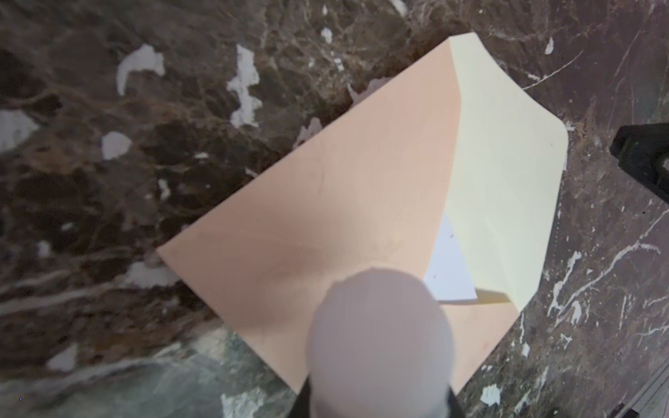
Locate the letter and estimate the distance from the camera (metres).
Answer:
(448, 265), 0.151 metres

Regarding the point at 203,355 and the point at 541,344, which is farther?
the point at 541,344

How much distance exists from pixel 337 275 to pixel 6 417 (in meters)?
0.09

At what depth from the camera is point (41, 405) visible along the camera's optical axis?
0.10 meters

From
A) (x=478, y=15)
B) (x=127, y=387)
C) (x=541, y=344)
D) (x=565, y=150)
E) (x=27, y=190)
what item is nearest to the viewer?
(x=27, y=190)

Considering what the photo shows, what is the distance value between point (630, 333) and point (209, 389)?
438 mm

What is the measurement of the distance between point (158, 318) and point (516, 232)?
16.8 centimetres

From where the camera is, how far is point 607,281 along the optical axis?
10.89 inches

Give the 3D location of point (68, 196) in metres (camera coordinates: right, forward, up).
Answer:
(-0.060, 0.087, 0.003)

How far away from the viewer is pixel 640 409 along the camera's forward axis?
451 millimetres

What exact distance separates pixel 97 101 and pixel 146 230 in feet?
0.10

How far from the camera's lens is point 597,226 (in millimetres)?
240

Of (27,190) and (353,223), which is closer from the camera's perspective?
(27,190)

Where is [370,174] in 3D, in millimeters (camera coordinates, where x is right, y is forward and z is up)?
(13, 120, 12)

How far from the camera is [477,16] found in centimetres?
13.2

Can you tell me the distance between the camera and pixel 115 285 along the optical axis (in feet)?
0.32

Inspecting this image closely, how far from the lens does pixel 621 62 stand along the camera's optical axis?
20.1 cm

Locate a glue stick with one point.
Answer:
(382, 356)

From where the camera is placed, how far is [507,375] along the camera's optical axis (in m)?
0.22
